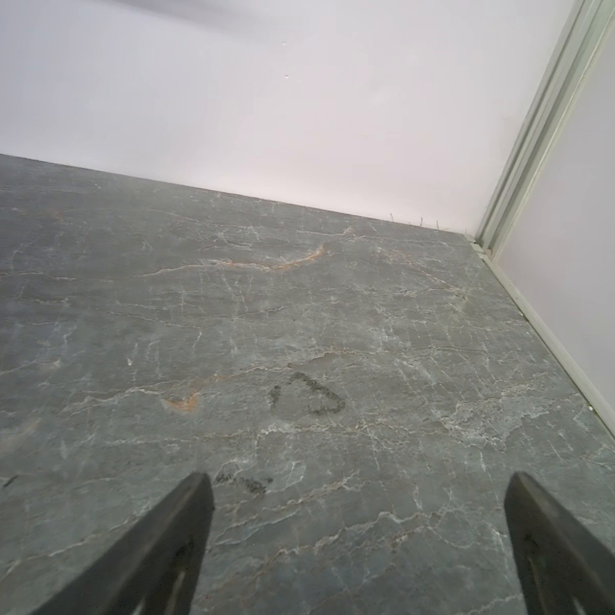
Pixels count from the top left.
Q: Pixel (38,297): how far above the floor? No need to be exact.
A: approximately 0.00 m
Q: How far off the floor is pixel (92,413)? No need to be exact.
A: approximately 0.00 m
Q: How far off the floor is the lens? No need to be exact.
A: approximately 0.19 m
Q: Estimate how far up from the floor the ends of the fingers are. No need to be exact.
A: approximately 0.10 m
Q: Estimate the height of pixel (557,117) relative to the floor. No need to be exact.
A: approximately 0.17 m
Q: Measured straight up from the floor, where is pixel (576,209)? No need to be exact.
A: approximately 0.09 m
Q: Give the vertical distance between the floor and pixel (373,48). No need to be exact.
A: approximately 0.18 m
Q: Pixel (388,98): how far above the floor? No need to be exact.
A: approximately 0.14 m
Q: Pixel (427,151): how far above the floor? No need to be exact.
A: approximately 0.09 m
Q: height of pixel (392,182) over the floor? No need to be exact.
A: approximately 0.04 m
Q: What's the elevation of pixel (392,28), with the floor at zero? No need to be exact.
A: approximately 0.20 m
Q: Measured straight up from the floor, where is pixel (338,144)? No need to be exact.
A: approximately 0.07 m
